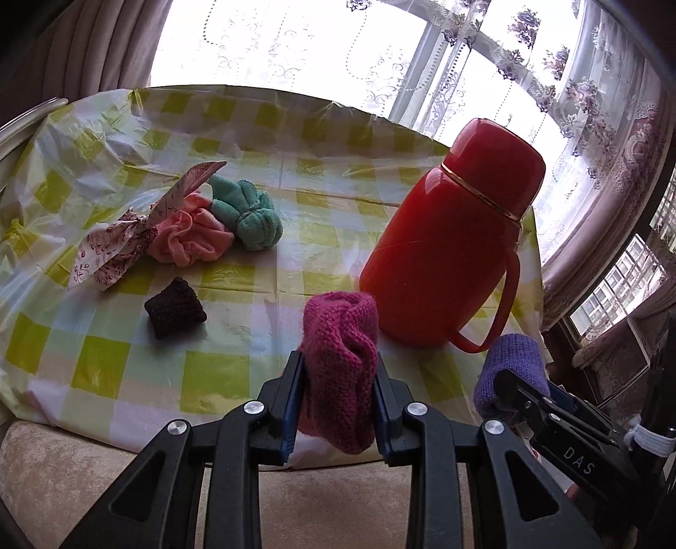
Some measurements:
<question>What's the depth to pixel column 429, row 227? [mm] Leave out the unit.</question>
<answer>198</answer>
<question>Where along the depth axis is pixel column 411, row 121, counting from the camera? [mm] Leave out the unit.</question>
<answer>604</answer>
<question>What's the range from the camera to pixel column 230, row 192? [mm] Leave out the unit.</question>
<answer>275</answer>
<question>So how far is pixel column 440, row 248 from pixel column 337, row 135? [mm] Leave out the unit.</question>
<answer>448</answer>
